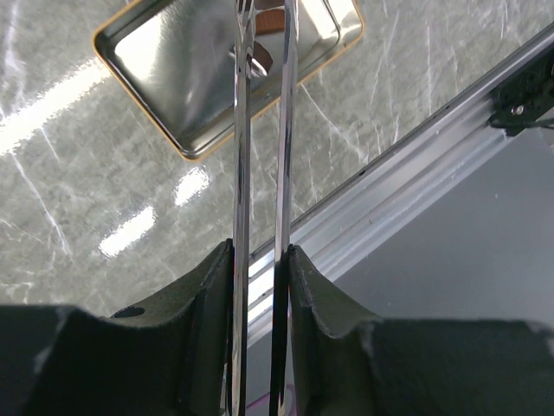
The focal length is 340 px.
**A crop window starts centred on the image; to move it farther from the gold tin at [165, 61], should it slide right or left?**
Right

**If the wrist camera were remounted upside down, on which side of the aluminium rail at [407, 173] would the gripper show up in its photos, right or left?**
Right

